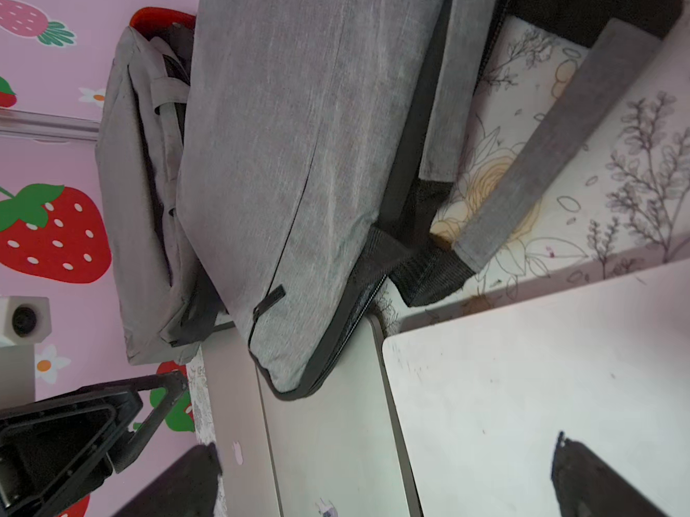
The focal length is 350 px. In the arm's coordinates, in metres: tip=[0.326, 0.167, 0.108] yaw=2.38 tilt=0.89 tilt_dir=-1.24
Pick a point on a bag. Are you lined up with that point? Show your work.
Bag: pixel (340, 56)
Where the gripper would land, going straight down: (543, 375)
Offset right in the image ≈ -0.101 m
Offset up in the image ≈ 0.150 m
Image right, in the arm's axes = (cos(yaw), sin(yaw)) = (cos(2.38), sin(2.38)) = (-0.724, 0.690)
Image up, in the arm's axes = (-sin(yaw), cos(yaw)) = (-0.690, -0.724)
Move = offset right × image right + offset up × image up = -0.101 × (-0.724, 0.690) + 0.150 × (-0.690, -0.724) = (-0.030, -0.178) m
New position = tip + move = (0.326, 0.167) + (-0.030, -0.178) = (0.296, -0.011) m
Distance to move = √((-0.030)² + (-0.178)²) = 0.181 m
Lined up (within 0.02 m)? 0.181 ≥ 0.02, so no
